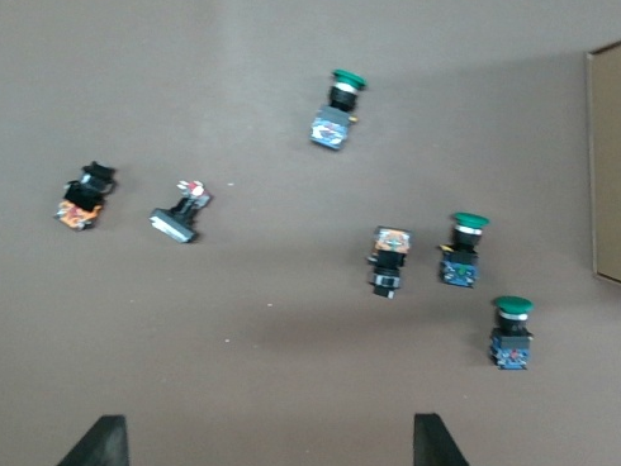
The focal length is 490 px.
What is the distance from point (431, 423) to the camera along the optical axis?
0.137m

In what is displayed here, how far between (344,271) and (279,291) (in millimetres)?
78

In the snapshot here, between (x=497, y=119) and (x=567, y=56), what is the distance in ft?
0.317

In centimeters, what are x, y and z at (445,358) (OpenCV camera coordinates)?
(15.9, 14.9, 57.3)

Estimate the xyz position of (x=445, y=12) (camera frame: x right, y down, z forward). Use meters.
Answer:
(0.143, -0.234, 0.528)

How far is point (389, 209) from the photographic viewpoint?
55.4 cm

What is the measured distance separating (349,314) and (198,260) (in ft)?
0.609

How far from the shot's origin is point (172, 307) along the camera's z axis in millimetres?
571

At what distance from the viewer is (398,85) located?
21.17 inches

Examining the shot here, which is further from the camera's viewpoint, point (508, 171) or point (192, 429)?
point (192, 429)

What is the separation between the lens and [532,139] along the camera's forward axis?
1.778ft

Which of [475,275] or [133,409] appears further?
[133,409]

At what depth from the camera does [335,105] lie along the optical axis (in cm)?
52.3

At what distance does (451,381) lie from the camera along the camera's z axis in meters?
0.576

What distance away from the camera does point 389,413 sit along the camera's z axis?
583 mm

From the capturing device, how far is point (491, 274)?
0.560m

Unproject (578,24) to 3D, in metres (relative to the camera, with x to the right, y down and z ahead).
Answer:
(0.283, -0.220, 0.528)

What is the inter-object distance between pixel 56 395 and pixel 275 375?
0.273 metres

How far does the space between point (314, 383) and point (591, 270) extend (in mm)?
343

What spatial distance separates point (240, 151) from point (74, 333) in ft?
0.974

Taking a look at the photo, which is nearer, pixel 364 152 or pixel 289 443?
pixel 364 152
